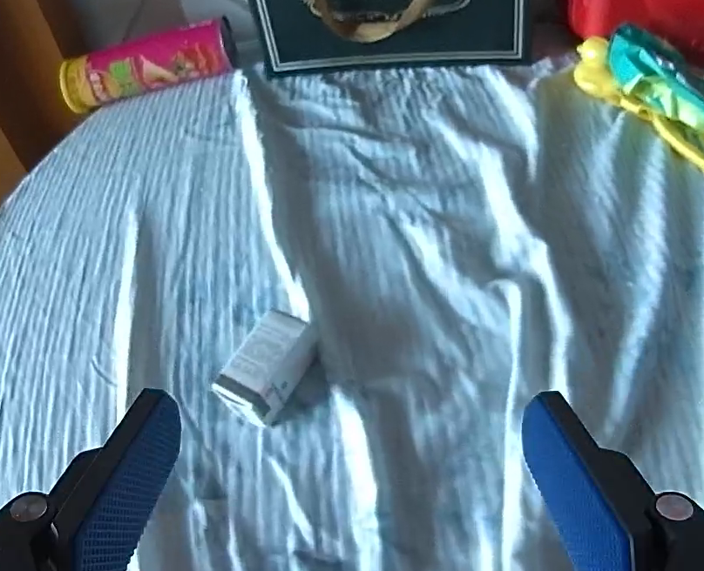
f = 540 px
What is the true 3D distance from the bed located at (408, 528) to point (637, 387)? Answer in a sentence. Measured point to point, the bed located at (408, 528) and point (637, 387) are 14.9 cm apart.
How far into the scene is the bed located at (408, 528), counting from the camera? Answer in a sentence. Measured from the camera, the bed located at (408, 528) is 24.6 cm away.
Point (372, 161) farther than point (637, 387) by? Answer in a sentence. Subtracting the depth of point (637, 387) from that of point (372, 161) gives 14.9 cm.
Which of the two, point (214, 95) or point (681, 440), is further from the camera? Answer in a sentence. From the camera's viewpoint, the farther of point (214, 95) and point (681, 440) is point (214, 95).
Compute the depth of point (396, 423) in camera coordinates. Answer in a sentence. Point (396, 423) appears at a camera distance of 28.0 cm.
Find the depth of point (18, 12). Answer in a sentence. Seen from the camera, point (18, 12) lies at a depth of 47.7 cm.
